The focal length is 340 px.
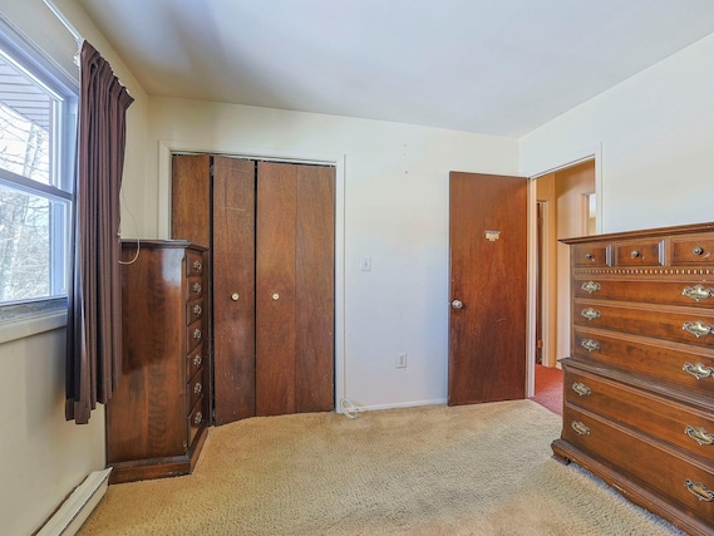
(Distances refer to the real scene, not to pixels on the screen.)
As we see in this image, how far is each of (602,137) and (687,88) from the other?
48 cm

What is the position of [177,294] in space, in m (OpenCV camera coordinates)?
(-0.95, 0.14, 1.85)

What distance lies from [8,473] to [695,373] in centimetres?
256

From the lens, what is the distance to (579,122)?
230cm

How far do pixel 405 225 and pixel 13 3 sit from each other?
2.25 meters

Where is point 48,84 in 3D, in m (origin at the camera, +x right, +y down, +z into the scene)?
(-1.30, -0.77, 1.50)

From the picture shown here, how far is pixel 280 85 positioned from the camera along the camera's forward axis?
2203 mm

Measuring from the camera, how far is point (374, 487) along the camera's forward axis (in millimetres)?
1709

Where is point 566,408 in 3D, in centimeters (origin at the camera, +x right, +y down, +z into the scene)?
(121, 81, 189)

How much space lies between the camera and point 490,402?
2729 mm

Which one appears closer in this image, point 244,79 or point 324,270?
point 244,79

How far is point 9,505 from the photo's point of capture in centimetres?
120

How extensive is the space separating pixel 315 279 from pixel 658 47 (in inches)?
94.9

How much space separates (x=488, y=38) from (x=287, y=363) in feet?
7.80

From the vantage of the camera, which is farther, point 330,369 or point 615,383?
point 330,369

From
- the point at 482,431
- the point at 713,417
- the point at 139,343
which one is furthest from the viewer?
the point at 482,431

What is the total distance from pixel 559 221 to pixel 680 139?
2.15 meters

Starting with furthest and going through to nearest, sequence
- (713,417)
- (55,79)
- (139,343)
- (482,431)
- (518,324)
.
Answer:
(518,324), (482,431), (139,343), (55,79), (713,417)

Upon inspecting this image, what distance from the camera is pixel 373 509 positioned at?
156cm

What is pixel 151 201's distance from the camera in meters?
2.35

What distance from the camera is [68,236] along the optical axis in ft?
5.09

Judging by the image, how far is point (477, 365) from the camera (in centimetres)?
270

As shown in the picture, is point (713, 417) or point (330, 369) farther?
point (330, 369)
